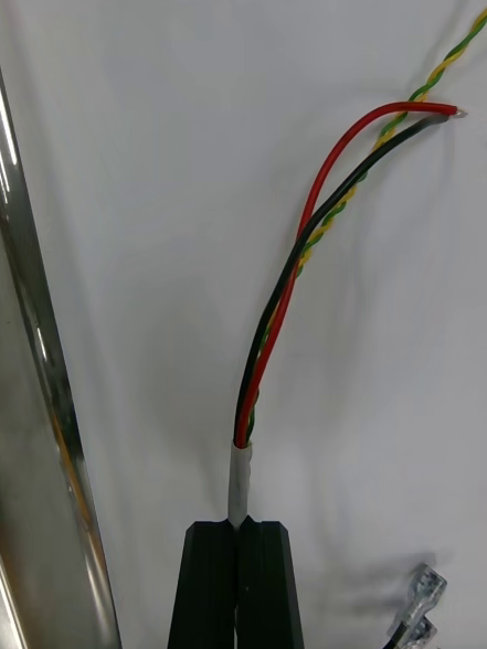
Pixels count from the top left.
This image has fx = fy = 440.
camera depth of point (24, 68) (cm): 10.1
lens-to-point (314, 638) distance (cm): 13.8
point (60, 582) depth from viewpoint (cm): 11.9
point (411, 249) depth from viewpoint (cm): 10.8
more distant of point (135, 468) / point (382, 25): point (135, 468)
d(point (314, 638), point (24, 68)) (cm): 18.1
